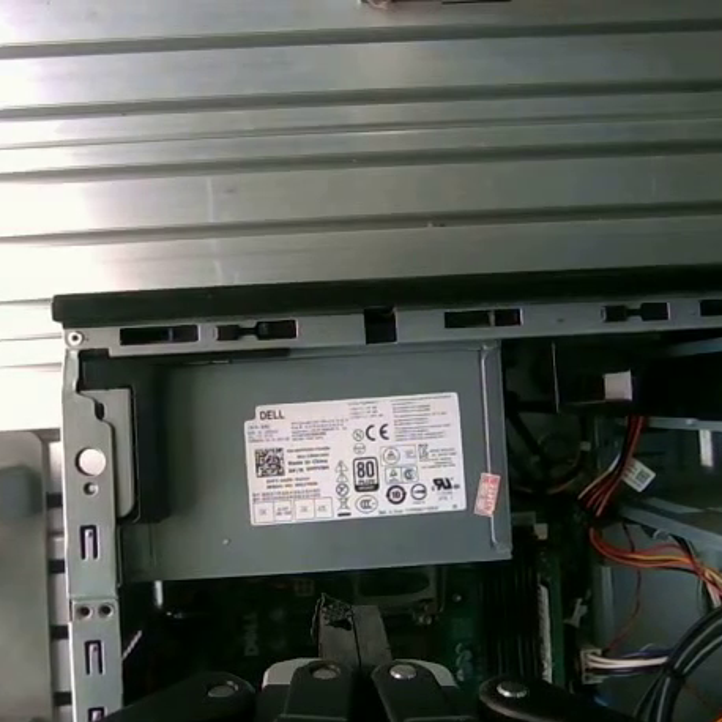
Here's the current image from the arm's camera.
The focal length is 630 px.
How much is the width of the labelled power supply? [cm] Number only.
7.6
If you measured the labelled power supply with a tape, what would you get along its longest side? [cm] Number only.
12.1
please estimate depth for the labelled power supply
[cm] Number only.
22.4
